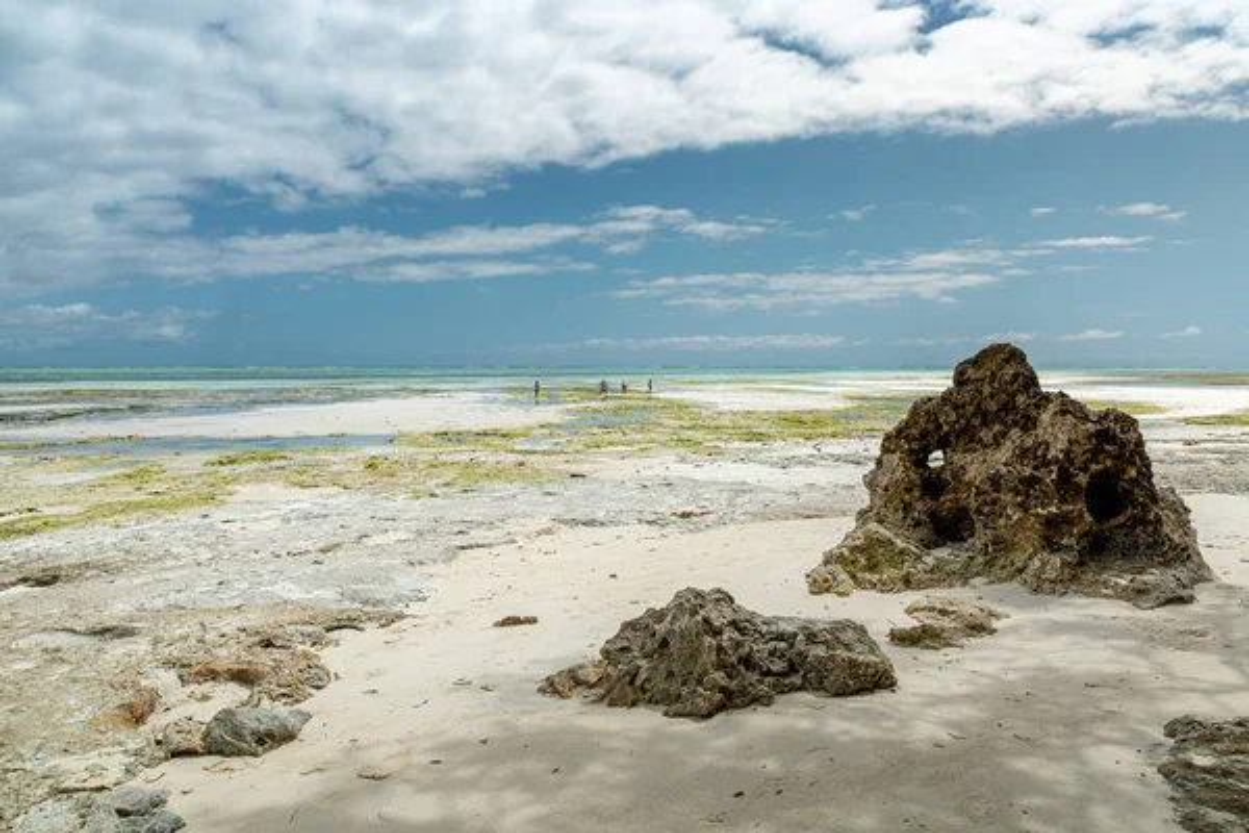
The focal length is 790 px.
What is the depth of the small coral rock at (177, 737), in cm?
544.3
